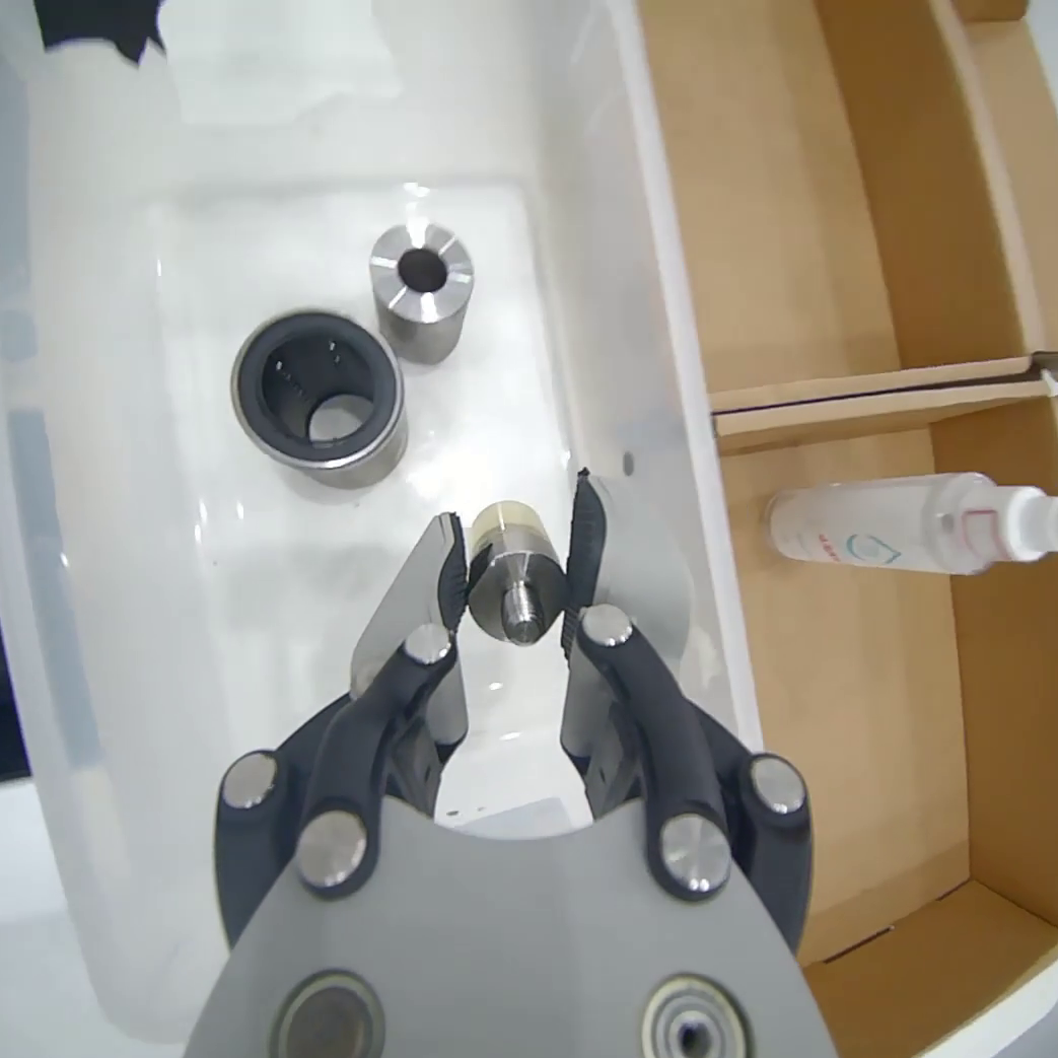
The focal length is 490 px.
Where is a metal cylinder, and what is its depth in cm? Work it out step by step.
Location: (423, 277)
Endpoints: (373, 292), (471, 292)
Size in pixels = 471 − 373 = 98 px
Actual size ≈ 3.5 cm
Distance = focal length × actual size ÷ size in pixels = 490 × 3.5 ÷ 98 = 17.5 cm
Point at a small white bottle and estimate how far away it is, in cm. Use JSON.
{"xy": [960, 522], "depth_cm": 16.7}
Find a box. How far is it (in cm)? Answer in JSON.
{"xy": [892, 262], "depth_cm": 27.9}
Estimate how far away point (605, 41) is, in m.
0.150
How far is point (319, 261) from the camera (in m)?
0.214
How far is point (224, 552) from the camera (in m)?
0.204
